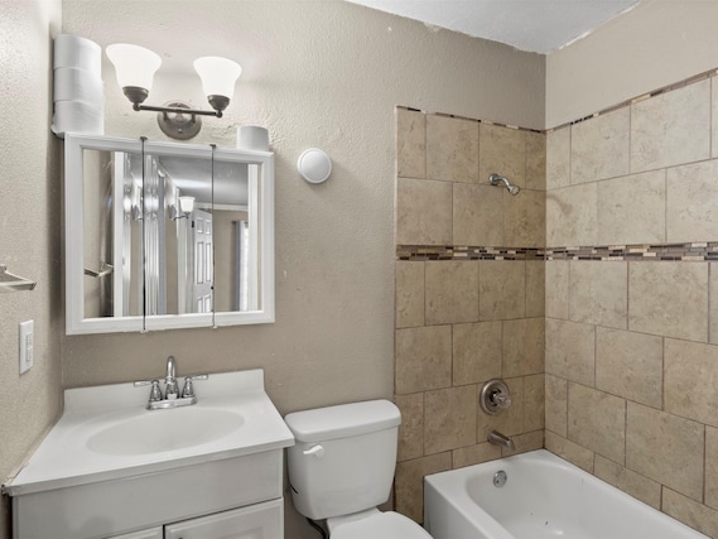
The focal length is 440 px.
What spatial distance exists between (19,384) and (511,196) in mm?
1979

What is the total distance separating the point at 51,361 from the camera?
4.64 feet

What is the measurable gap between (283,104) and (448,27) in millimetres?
875

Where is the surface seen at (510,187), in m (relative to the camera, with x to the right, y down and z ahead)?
(0.69, -0.37, 1.99)

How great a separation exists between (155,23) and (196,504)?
1578mm

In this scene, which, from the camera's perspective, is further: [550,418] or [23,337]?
[550,418]

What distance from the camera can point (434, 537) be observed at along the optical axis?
187cm

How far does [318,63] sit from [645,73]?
1.32 m

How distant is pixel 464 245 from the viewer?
6.67ft

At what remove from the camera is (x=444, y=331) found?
78.8 inches

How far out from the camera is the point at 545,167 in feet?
7.27

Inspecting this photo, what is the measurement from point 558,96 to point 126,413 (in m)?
2.30

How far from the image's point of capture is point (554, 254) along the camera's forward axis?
217cm

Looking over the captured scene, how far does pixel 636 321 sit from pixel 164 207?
73.8 inches

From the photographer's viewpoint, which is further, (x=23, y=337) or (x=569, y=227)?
(x=569, y=227)

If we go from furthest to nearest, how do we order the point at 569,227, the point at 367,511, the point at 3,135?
the point at 569,227, the point at 367,511, the point at 3,135

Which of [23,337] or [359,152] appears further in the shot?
[359,152]

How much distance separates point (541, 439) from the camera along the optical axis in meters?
2.24

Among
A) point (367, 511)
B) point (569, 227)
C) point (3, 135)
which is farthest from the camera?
point (569, 227)

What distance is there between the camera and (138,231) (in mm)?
1556

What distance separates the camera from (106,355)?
1.56 m

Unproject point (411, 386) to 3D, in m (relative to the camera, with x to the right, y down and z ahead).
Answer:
(0.24, 0.52, 1.95)

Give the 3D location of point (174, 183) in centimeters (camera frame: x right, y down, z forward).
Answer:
(-65, -30, 160)
